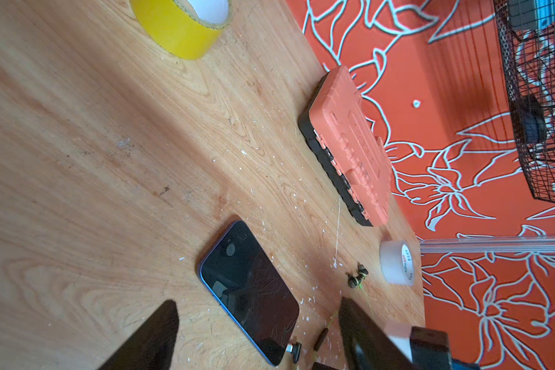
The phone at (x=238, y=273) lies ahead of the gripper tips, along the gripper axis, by 0.099 meters.
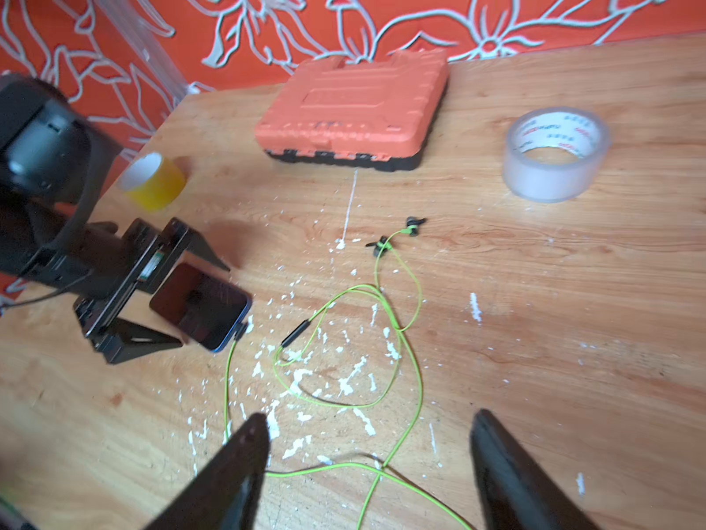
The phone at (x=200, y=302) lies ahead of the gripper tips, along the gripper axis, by 0.261 meters.
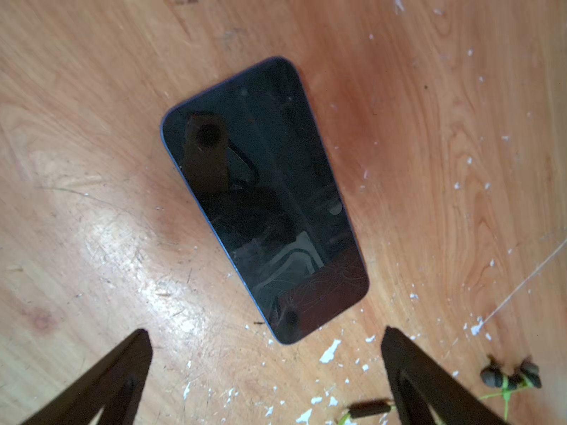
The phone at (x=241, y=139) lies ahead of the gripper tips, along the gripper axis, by 0.060 meters.
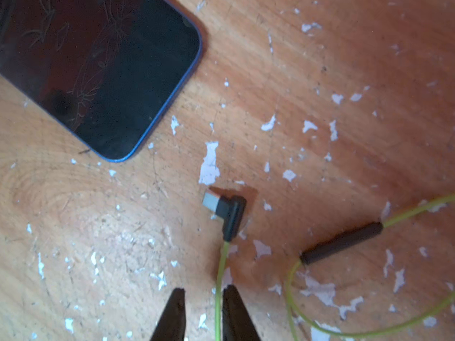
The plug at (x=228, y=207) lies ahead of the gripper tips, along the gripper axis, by 0.030 meters.
